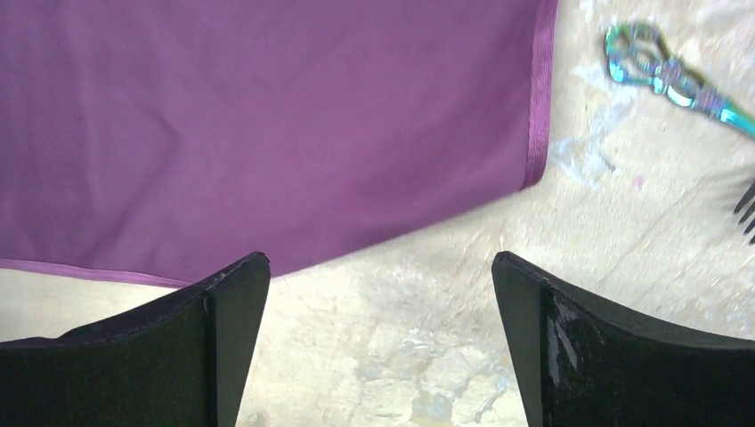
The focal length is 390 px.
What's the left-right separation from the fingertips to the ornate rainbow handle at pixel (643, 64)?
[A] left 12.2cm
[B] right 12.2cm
B

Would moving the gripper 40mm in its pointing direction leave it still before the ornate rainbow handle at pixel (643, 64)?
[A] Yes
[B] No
A

